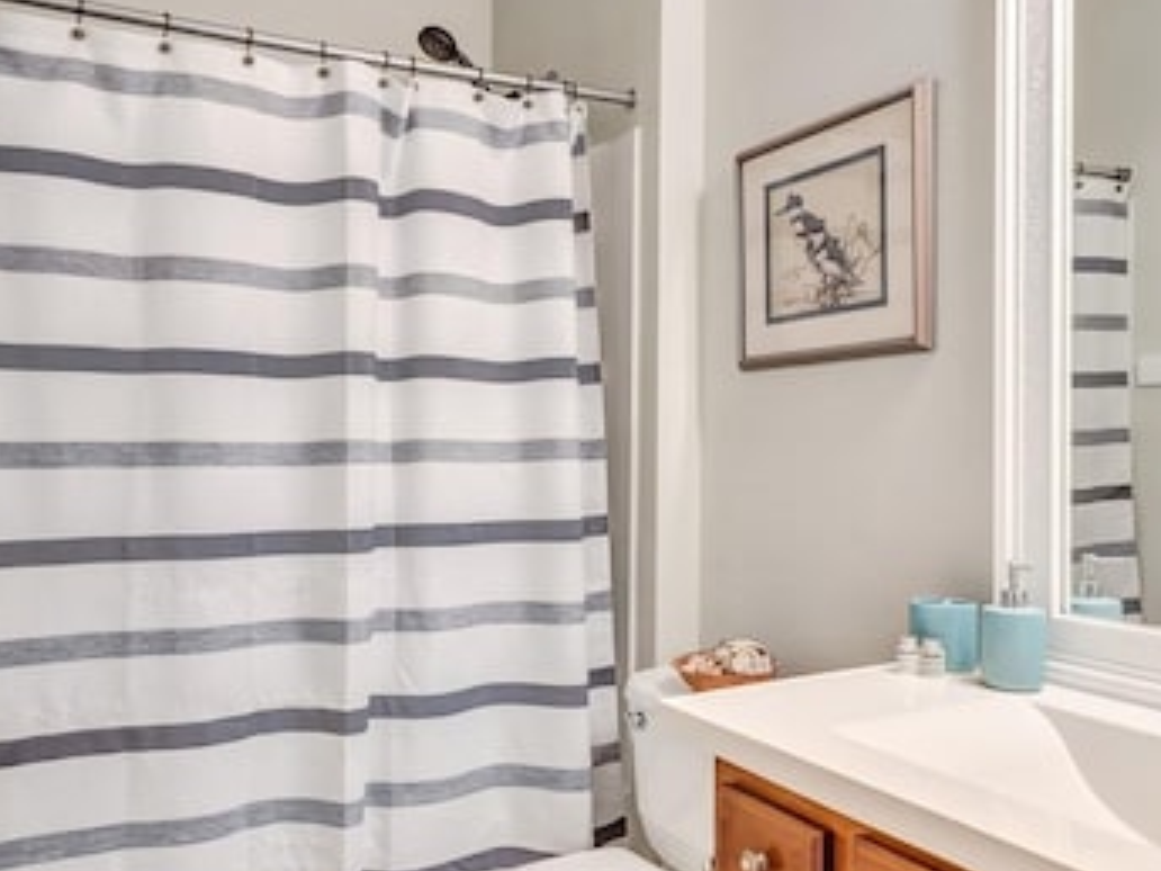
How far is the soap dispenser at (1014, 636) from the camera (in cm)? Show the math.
Edge pixels: (1013, 562), (1013, 692)
Physical span ≈ 15.8 cm
Apparent span = 692 − 562 = 130 px
Focal length ≈ 950 px
Depth = focal length × physical span ÷ apparent span = 950 × 15.8 ÷ 130 = 115.5 cm
